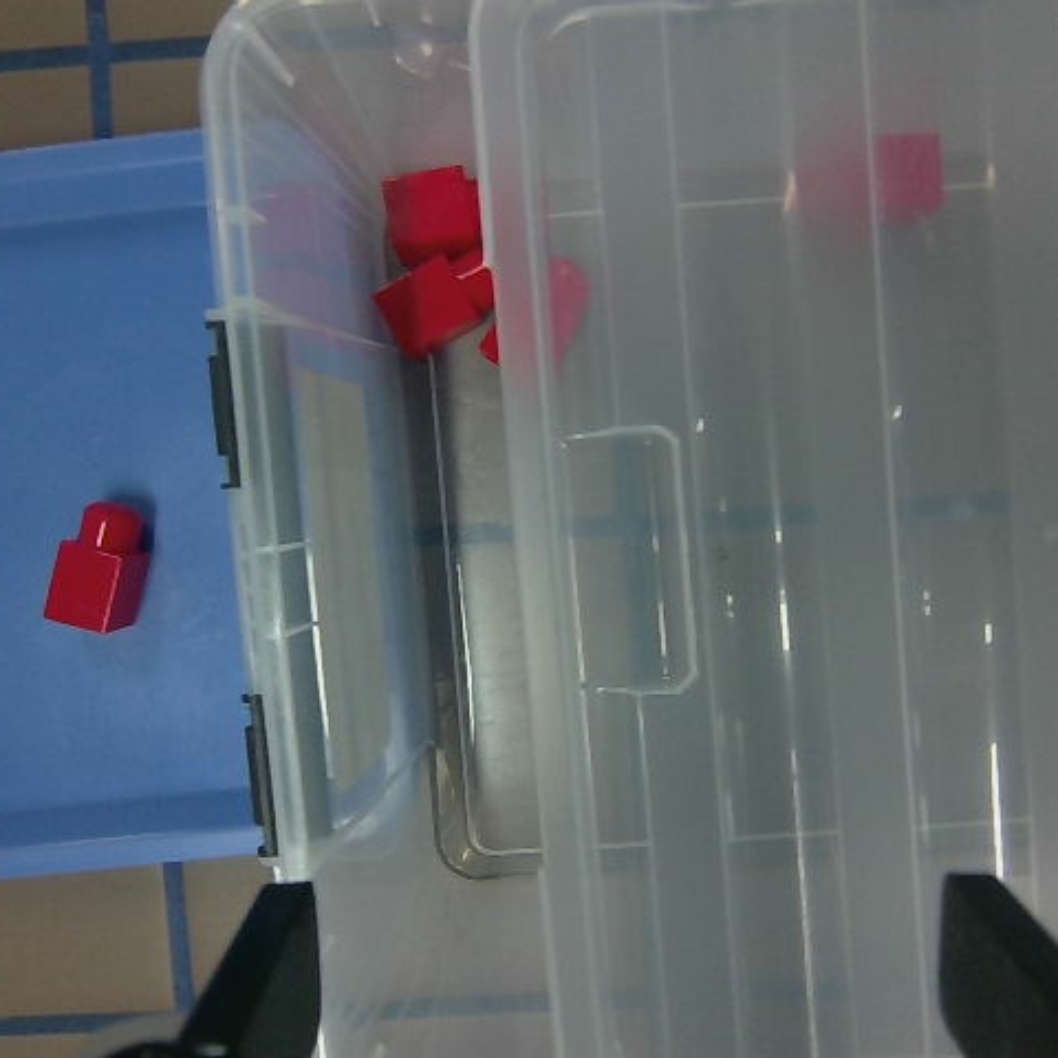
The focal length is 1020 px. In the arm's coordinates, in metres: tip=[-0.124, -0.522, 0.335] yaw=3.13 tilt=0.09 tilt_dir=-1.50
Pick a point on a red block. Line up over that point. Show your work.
Red block: at (100, 571)
Spot straight below the gripper: (581, 637)
Gap right in the picture ≈ -0.221 m
Gap up in the picture ≈ 0.038 m
Picture right, in the arm's axes = (cos(yaw), sin(yaw)) = (cos(3.13), sin(3.13)) = (-1.000, 0.012)
Picture up, in the arm's axes = (-sin(yaw), cos(yaw)) = (-0.012, -1.000)
Move = gap right × picture right + gap up × picture up = -0.221 × (-1.000, 0.012) + 0.038 × (-0.012, -1.000) = (0.221, -0.041) m
New position = tip + move = (-0.124, -0.522) + (0.221, -0.041) = (0.097, -0.563) m
Length of the move = √(0.221² + (-0.041)²) = 0.225 m
Lined up already (within 0.02 m)? 0.225 ≥ 0.02, so no
